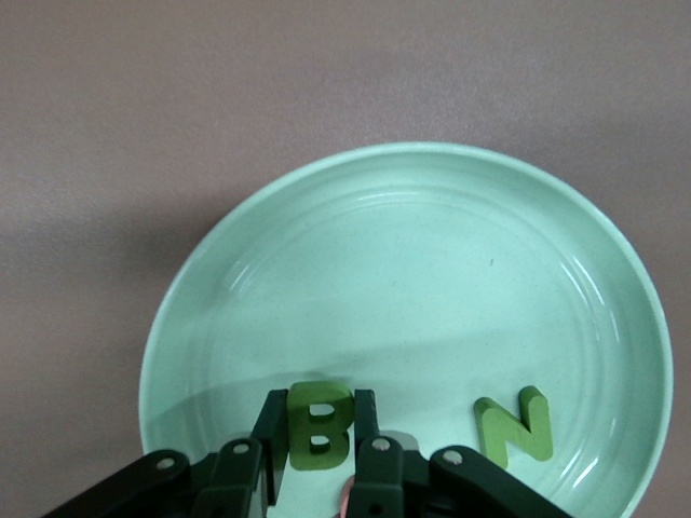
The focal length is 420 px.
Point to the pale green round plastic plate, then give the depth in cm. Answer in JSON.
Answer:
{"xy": [410, 237], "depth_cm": 16.5}

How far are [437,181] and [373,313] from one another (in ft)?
0.190

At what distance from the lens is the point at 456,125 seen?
16.3 cm

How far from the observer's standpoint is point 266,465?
0.123m

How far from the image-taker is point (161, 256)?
6.49 inches

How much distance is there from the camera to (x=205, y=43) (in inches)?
6.02

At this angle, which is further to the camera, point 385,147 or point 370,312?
point 370,312

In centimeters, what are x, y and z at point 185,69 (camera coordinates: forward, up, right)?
(15.4, 7.1, -6.0)

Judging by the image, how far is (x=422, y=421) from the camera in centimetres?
18.0

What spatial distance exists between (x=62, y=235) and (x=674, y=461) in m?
0.285

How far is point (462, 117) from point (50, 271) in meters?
0.173

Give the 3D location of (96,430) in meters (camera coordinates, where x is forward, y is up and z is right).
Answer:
(0.175, -0.072, -0.106)

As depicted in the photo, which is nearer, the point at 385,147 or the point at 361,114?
the point at 385,147

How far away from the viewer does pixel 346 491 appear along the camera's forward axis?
181mm

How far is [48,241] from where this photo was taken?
16.1 cm

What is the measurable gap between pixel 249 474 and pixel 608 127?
0.179 metres

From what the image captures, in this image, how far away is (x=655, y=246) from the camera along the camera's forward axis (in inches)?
6.93
